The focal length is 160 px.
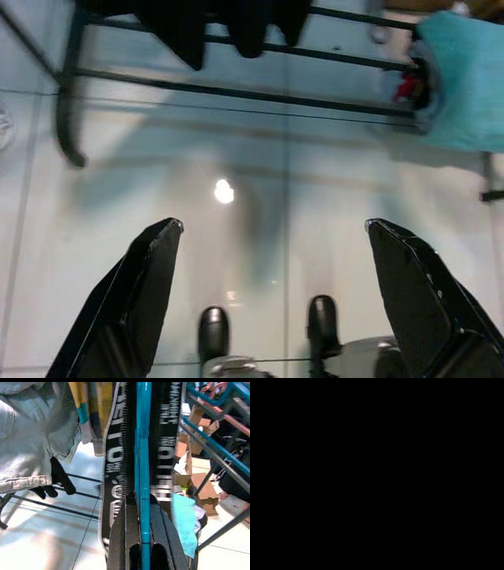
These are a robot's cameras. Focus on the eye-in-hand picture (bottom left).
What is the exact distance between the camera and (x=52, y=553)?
0.791 m

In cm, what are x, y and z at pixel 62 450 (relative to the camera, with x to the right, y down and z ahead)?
(-16.5, -6.4, 41.8)

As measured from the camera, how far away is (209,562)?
2.631ft

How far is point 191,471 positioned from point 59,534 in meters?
0.826

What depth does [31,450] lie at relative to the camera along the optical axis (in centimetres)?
36.5

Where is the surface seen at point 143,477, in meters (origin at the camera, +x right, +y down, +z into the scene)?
(0.009, 0.002, 0.077)

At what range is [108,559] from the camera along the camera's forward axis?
6.3 cm

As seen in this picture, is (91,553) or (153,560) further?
(91,553)

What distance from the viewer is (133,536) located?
0.226 ft

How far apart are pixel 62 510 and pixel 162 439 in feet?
2.986

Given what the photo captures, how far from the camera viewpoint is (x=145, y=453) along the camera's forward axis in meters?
0.084

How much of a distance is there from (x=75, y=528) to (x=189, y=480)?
71.5 centimetres

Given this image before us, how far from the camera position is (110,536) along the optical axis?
73mm

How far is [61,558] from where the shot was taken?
0.781m

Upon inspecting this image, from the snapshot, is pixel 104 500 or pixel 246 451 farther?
pixel 246 451

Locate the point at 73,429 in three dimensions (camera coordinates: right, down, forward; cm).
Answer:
(-13.1, -11.4, 40.3)

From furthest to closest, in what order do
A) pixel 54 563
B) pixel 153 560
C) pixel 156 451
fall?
1. pixel 54 563
2. pixel 156 451
3. pixel 153 560

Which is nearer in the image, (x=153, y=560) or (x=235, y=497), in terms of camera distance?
(x=153, y=560)

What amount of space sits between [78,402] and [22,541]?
82.2cm

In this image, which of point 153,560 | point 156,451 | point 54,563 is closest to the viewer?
point 153,560

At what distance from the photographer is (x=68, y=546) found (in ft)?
2.668

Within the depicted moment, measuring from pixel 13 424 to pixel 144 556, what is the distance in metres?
0.358

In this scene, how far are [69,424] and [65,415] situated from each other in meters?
0.025
